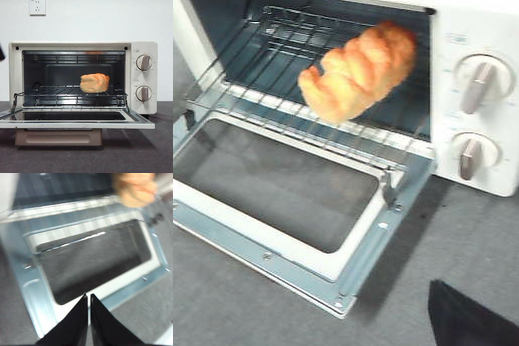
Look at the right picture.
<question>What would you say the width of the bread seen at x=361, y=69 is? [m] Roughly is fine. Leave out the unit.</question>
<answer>0.06</answer>
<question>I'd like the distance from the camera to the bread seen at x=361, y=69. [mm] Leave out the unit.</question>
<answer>374</answer>
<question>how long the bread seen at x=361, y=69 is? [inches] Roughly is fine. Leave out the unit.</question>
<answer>4</answer>
